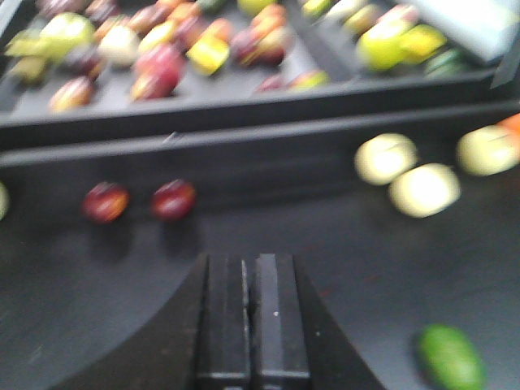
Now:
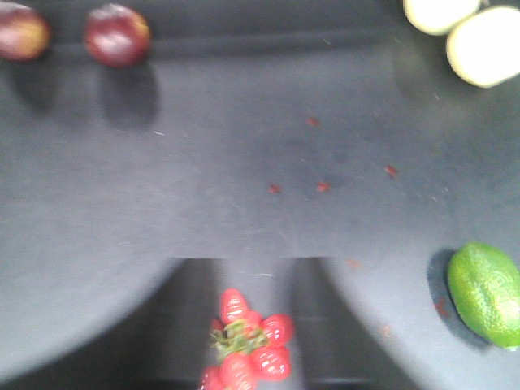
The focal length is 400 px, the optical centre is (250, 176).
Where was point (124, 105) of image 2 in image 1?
[177, 246]
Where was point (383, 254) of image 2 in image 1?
[374, 339]
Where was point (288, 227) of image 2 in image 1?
hidden
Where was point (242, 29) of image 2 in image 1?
[254, 190]
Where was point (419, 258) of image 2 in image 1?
[400, 340]
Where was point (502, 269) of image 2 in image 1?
[453, 336]
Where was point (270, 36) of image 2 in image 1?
[273, 192]
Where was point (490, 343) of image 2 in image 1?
out of view
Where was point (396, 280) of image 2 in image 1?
[385, 357]
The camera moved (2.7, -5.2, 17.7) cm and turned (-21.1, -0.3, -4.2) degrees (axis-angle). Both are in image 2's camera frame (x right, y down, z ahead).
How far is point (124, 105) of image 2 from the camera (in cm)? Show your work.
In image 1: (177, 246)
Lens distortion: small
With the camera's turn undone = (177, 246) rotated by (21.1, 0.3, 4.2) degrees = (179, 92)
Shift in x = 179 - 124 = 55 px
Pixels from centre = 179 - 250 = -71 px
Depth = (focal length * move right - pixels from centre * move ahead) / shift = (400 * 2.7 - (-71) * 17.7) / 55 = (1080 - (-1256.7)) / 55 = 2336.7 / 55 = 42.5 cm
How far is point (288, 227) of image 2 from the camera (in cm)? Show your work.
In image 1: hidden, so can't triangulate
Estimated depth ~ 37.5 cm
